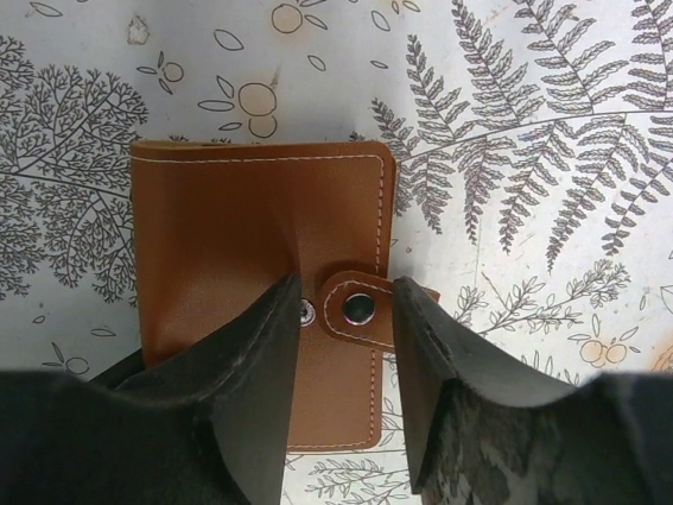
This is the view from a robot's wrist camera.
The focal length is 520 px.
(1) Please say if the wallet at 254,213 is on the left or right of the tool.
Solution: left
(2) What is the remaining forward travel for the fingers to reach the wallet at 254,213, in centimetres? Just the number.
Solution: 1.1
